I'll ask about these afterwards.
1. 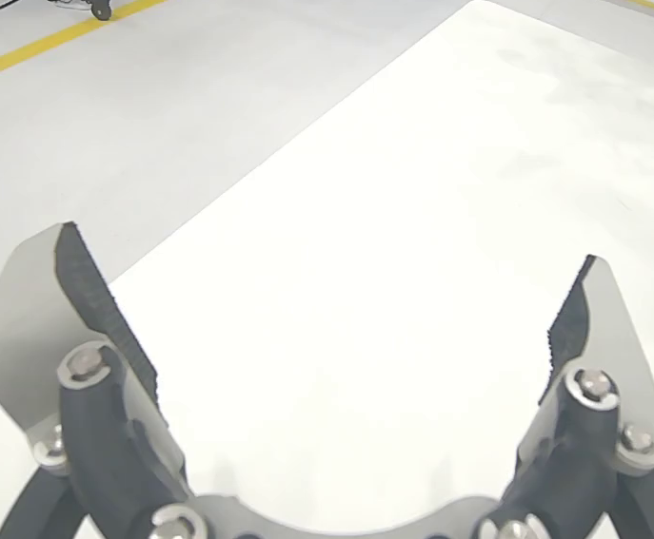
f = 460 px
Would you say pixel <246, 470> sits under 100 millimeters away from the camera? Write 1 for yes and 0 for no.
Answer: 0
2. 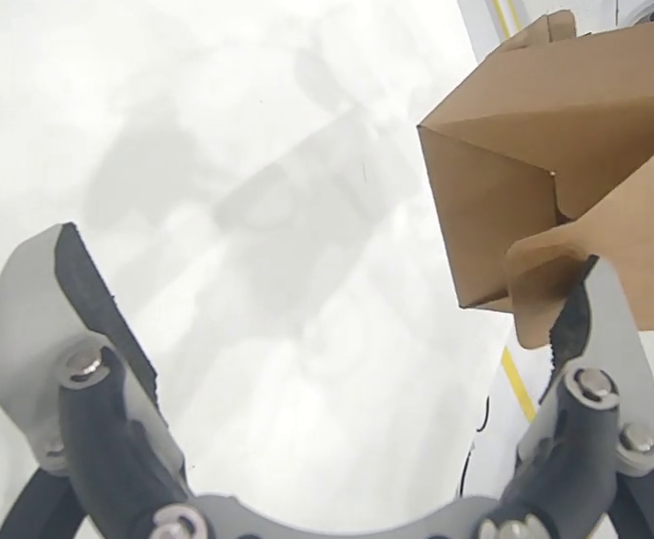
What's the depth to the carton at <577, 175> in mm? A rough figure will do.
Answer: 129 millimeters
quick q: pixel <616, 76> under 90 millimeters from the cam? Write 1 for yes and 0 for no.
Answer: 0
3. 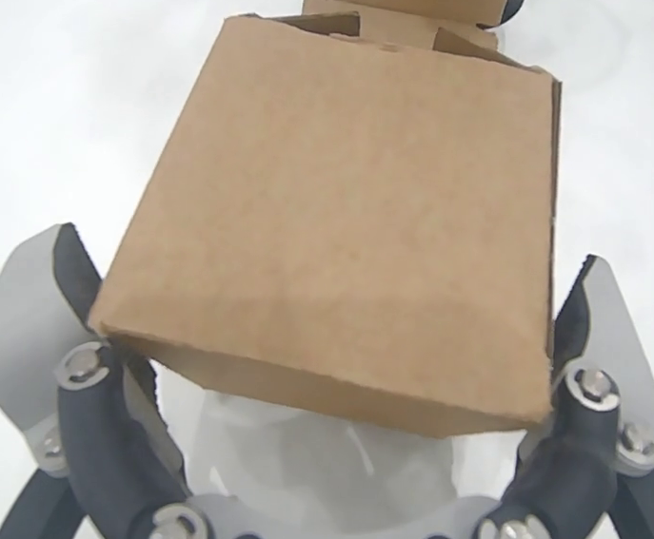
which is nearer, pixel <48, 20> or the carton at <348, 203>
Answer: The carton at <348, 203>
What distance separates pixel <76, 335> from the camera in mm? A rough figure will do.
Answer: 89 millimeters
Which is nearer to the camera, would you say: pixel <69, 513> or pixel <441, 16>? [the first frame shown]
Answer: Pixel <69, 513>
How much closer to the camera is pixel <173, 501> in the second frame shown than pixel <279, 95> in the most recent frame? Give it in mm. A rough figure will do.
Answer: 24 millimeters
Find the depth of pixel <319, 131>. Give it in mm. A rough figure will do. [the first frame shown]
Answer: 435 millimeters
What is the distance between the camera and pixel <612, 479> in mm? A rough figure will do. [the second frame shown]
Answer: 71 millimeters
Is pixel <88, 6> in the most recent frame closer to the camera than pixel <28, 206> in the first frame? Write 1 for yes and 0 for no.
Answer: 1
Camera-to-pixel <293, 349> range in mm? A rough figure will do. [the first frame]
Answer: 298 millimeters
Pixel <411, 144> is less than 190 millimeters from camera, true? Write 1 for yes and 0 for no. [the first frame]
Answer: 0
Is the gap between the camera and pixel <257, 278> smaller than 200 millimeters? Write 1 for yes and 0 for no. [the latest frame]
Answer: 1
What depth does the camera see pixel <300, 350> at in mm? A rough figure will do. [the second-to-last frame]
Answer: 297 millimeters
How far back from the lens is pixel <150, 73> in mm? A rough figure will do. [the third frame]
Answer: 205 millimeters
